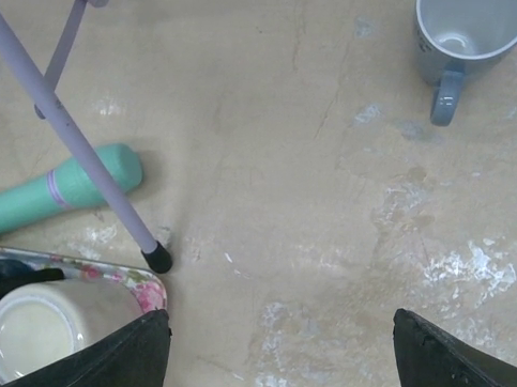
Splitting the photo down the middle, which half would be safe to throw away if the grey mug is needed, left or right? left
If the gripper is at the image centre, which way, right or left, must it move in the image to reach the grey mug? right
